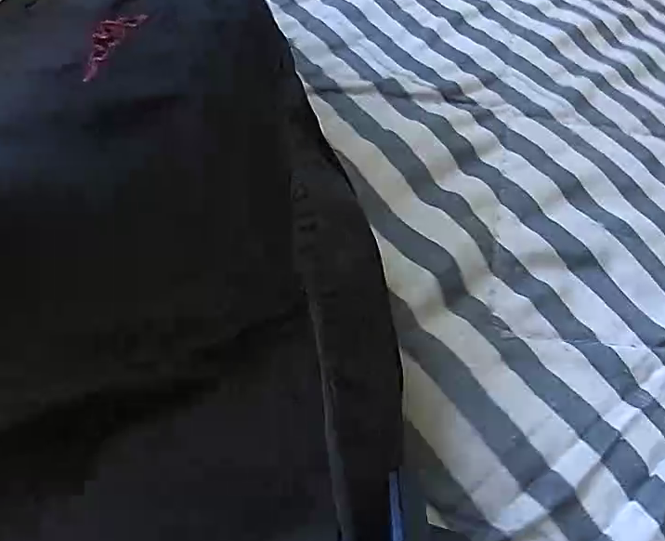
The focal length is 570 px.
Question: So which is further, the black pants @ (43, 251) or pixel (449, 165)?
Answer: Pixel (449, 165).

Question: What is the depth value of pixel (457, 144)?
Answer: 21.7 centimeters.

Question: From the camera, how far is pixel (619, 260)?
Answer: 18.0 centimeters.

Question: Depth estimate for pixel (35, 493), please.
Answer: 13.6 centimeters.

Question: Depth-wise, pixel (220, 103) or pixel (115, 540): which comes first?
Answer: Pixel (115, 540).

